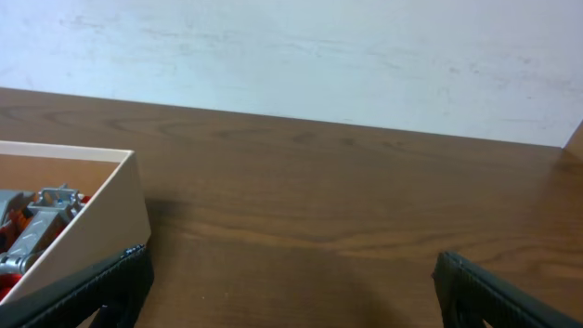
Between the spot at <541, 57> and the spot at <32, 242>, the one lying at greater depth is the spot at <541, 57>.
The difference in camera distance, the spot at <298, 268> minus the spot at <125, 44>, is -10 inches.
